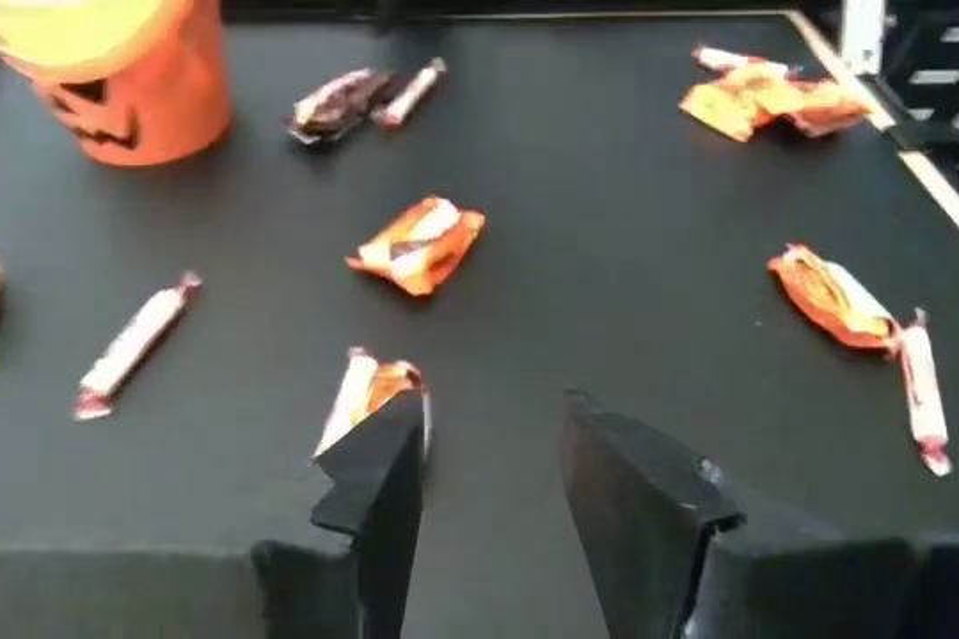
Okay, and how long is the orange-red candy packet located at [832, 299]? No need to be exact.
3 in.
Before the grasp: does the orange-red candy packet located at [832, 299] fit within a 0.5 in grip aperture?
No.
what depth is the orange-red candy packet located at [832, 299] at
No need to be exact.
12 in.
